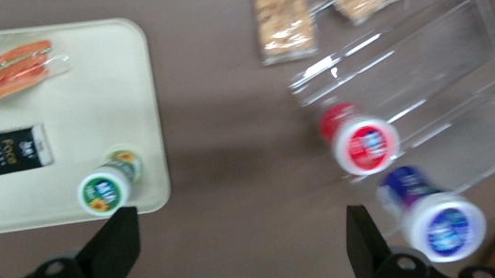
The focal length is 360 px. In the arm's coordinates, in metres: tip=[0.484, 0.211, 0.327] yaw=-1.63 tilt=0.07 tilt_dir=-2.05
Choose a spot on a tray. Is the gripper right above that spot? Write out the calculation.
Tray: pixel (95, 107)
Where the gripper would land: (245, 87)
Offset right in the image ≈ -0.199 m
Offset up in the image ≈ -0.019 m
Image right, in the arm's axes = (cos(yaw), sin(yaw)) = (cos(-1.63), sin(-1.63)) = (-0.059, -0.998)
Image up, in the arm's axes = (-sin(yaw), cos(yaw)) = (0.998, -0.059)
Move = offset right × image right + offset up × image up = -0.199 × (-0.059, -0.998) + (-0.019) × (0.998, -0.059) = (-0.007, 0.200) m
Target = tip + move = (0.484, 0.211) + (-0.007, 0.200) = (0.477, 0.411) m
Distance to move = √((-0.007)² + 0.200²) = 0.200 m
Lined up (within 0.02 m)? 0.200 ≥ 0.02, so no
